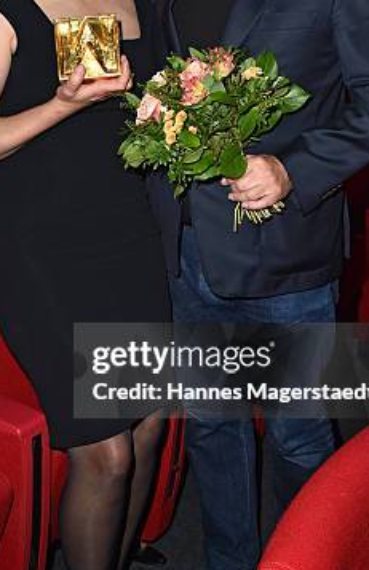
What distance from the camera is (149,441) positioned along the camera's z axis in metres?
1.88

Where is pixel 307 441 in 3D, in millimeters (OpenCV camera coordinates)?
(292, 370, 1946)

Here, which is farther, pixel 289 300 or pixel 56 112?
pixel 289 300

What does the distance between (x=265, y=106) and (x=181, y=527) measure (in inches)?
60.2

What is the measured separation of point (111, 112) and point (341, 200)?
2.01 ft

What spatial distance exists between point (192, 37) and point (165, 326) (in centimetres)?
68

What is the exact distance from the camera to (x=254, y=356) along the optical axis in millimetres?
1935

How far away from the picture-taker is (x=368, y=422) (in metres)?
3.15

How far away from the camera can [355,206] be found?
3770mm

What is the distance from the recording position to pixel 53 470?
1.96 meters

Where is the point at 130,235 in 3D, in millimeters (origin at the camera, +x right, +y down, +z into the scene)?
(-118, -108, 1719)

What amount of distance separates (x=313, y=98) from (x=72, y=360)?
0.78m

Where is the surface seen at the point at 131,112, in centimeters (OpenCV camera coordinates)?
(-12, -38, 172)

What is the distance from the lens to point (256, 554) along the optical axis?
2167 mm

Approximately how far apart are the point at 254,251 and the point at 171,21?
1.91 ft

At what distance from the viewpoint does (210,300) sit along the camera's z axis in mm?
1910

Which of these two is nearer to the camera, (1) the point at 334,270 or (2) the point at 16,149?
(2) the point at 16,149

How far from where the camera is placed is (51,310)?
1.64m

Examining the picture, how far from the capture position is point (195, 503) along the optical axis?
2661 mm

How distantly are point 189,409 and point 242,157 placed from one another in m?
0.82
